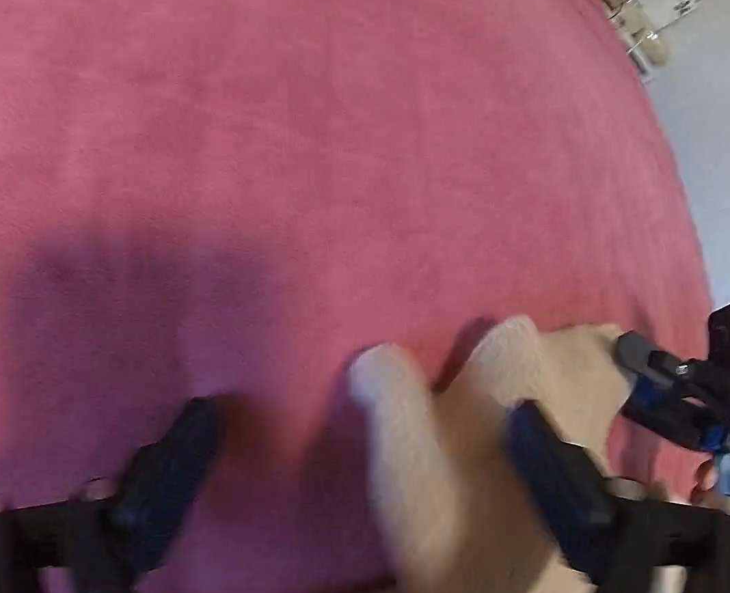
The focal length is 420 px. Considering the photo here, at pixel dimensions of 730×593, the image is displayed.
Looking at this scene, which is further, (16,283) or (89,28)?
(89,28)

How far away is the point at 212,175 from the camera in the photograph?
0.480ft

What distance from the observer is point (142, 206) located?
0.129 metres

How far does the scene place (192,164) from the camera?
0.143m

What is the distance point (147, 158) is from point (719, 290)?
1.752 meters

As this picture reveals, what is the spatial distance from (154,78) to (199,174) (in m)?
0.051

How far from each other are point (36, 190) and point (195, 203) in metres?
0.060

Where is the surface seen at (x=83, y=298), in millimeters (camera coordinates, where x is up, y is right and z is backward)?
(-1, -88, -111)

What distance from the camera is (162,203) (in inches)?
5.25

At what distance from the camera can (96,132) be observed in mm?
124

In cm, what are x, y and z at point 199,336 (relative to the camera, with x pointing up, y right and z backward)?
(-1.3, -5.4, -13.0)

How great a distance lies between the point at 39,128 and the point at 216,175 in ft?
0.244

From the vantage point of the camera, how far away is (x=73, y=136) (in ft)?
0.388

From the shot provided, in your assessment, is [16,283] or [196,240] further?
[196,240]

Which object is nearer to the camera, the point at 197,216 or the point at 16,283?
the point at 16,283

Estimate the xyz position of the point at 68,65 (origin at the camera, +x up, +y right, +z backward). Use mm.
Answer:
(92, -120, -120)

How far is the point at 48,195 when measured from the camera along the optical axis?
0.360 feet

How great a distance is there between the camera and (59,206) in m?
0.112

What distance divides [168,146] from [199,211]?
0.030m

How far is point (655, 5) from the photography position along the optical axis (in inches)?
46.77

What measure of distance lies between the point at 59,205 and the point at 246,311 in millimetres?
77
